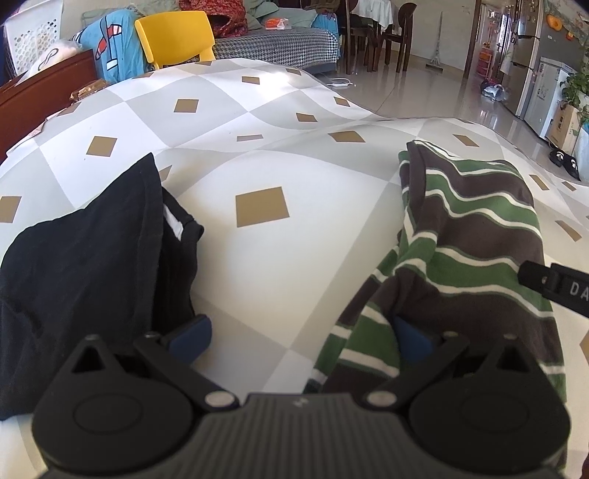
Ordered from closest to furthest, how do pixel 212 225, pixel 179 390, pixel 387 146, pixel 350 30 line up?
pixel 179 390, pixel 212 225, pixel 387 146, pixel 350 30

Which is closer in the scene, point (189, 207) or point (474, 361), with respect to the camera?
point (474, 361)

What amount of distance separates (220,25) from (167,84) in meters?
0.732

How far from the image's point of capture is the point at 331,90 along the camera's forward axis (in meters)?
0.687

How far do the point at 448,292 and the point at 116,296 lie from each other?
0.198m

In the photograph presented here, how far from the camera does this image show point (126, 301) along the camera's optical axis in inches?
5.01

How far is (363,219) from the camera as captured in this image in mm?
221

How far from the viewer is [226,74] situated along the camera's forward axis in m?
0.542

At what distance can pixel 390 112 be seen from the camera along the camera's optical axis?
1.266 metres

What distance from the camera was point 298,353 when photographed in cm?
14.6

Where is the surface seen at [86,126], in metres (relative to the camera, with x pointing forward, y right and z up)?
(0.324, -0.368, 0.219)

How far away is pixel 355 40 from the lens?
5.991 feet

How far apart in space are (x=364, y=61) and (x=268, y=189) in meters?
2.585

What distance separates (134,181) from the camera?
21.5 cm

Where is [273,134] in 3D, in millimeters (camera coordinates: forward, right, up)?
(450, -47, 211)

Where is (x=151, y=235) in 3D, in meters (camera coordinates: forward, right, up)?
(0.166, -0.101, 0.013)

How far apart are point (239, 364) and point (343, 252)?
10.6 cm

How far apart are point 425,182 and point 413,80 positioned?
2646 mm

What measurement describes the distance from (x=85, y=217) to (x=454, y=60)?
492.9cm

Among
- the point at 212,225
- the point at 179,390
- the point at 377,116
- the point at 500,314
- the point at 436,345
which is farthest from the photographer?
the point at 377,116

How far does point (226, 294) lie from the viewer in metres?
0.171

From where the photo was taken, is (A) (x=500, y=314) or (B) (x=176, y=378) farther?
(A) (x=500, y=314)

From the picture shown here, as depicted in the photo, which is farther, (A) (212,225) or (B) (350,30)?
(B) (350,30)
